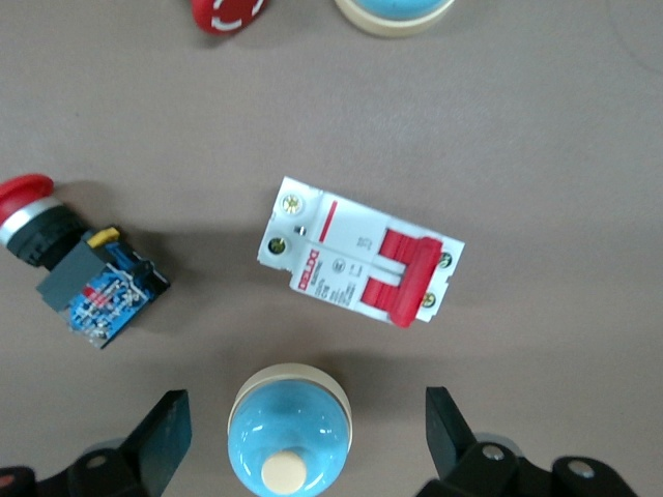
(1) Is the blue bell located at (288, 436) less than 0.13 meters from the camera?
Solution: No.
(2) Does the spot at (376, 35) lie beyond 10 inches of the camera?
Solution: No.
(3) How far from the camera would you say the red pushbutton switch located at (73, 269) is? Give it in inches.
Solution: 6.7
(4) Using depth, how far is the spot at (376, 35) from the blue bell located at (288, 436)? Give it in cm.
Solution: 18.8
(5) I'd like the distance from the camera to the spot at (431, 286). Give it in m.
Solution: 0.159
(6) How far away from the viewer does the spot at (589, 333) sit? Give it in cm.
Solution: 21.0
